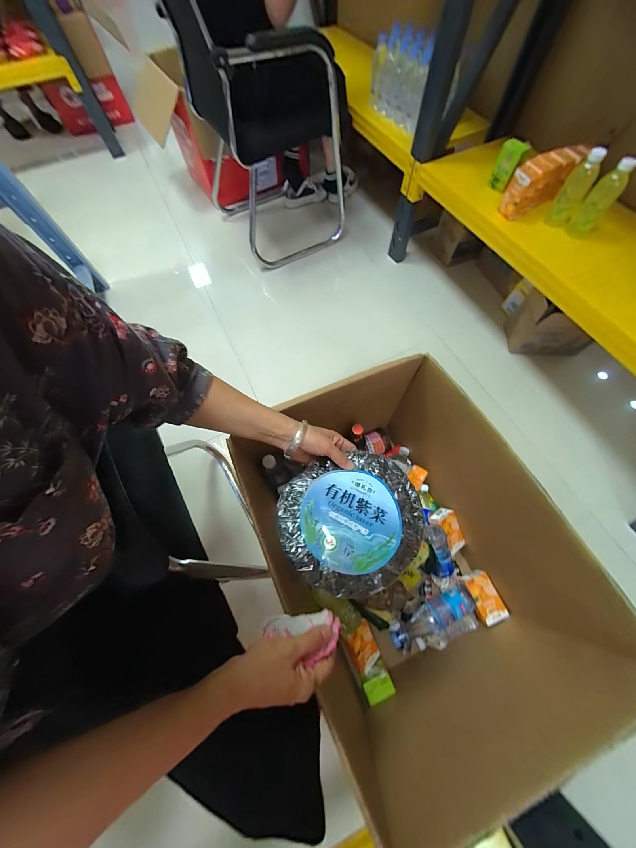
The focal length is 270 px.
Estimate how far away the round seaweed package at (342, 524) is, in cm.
39.4
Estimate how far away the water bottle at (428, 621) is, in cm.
69.9
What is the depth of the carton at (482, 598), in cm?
71.6
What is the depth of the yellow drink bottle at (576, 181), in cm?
73.4
